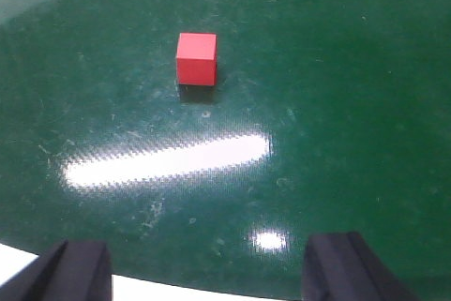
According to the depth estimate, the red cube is 0.42 m from the camera.
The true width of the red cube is 0.04 m.
